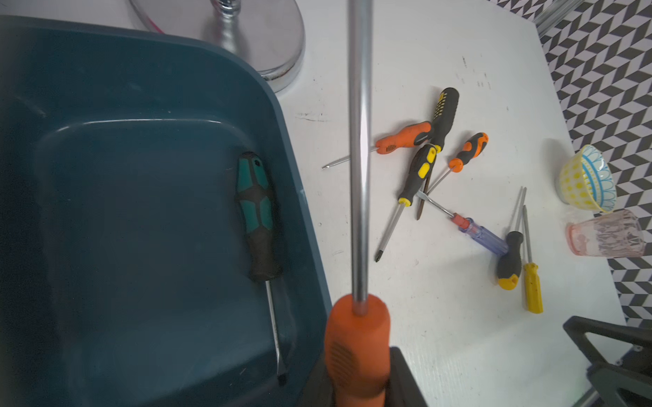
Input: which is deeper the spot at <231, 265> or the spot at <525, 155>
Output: the spot at <525, 155>
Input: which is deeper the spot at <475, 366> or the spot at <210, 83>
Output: the spot at <475, 366>
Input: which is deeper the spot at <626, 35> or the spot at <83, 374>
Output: the spot at <626, 35>
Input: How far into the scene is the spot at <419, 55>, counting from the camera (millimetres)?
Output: 372 millimetres
